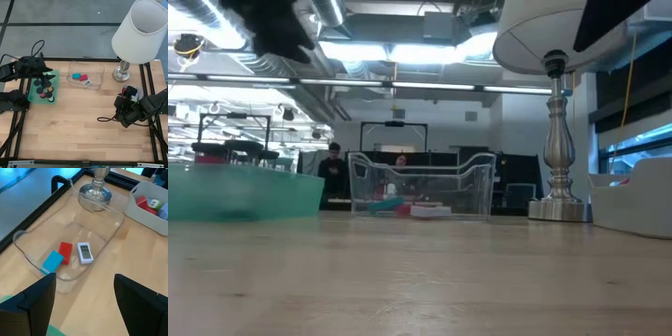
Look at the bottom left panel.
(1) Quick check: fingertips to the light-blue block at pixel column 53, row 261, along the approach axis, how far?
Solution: 263mm
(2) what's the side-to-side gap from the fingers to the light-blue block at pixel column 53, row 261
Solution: Left: 56mm
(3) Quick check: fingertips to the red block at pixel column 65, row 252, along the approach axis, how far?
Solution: 299mm
